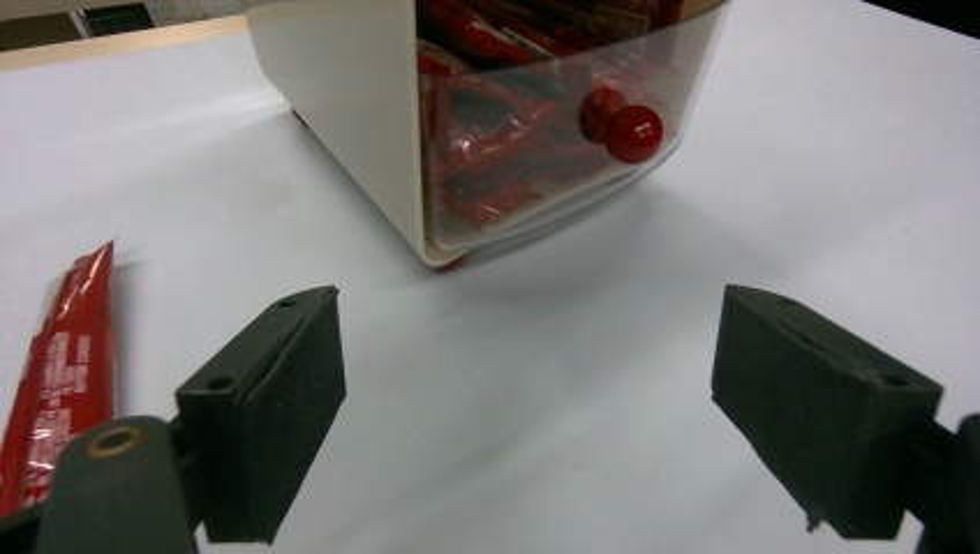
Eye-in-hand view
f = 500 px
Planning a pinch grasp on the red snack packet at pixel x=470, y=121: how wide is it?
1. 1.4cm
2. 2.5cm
2
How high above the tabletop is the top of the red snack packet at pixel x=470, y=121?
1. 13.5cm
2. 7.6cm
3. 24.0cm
2
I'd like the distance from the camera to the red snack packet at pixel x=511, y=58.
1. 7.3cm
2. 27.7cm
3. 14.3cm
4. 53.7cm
3
